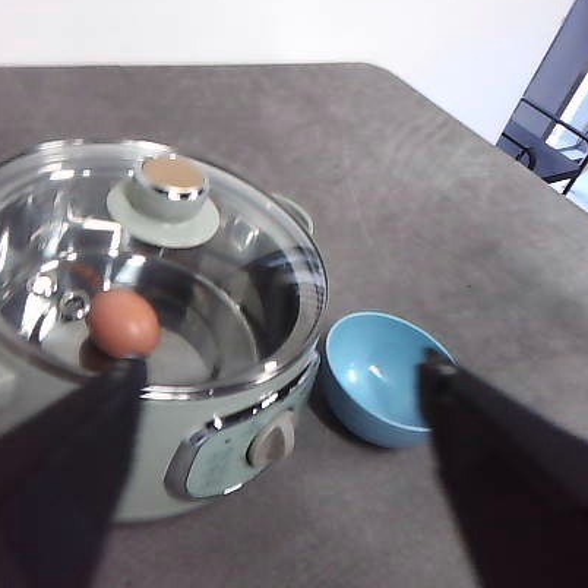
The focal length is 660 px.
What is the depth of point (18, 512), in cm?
6.1
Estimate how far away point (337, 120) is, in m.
1.031
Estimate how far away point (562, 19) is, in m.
1.714
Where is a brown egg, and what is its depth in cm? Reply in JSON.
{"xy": [123, 322], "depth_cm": 46.8}
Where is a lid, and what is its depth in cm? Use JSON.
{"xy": [171, 196], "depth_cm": 39.2}
